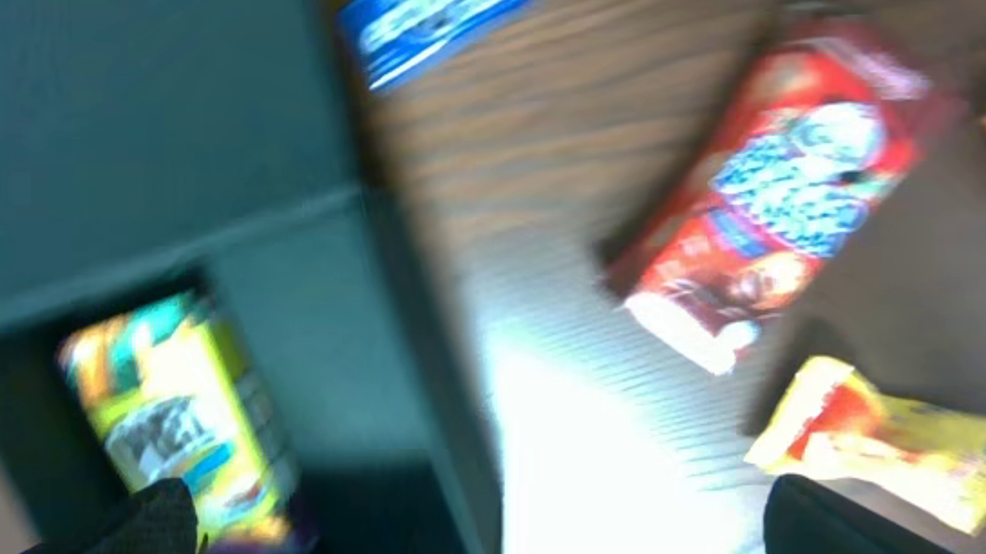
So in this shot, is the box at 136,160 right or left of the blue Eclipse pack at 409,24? left
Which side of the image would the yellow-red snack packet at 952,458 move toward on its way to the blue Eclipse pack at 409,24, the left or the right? left
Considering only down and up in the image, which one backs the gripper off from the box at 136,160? down
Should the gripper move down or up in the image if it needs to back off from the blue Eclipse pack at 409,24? down
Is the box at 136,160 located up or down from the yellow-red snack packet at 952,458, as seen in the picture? up
